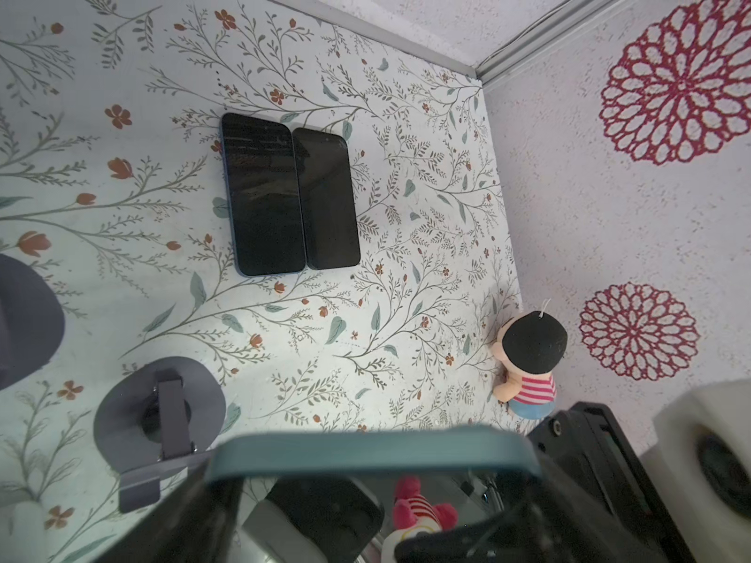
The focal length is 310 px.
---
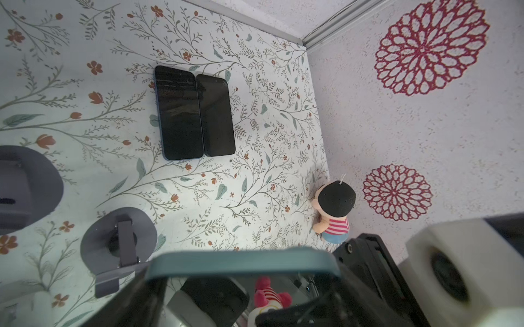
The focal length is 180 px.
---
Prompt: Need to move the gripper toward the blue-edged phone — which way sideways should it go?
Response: left

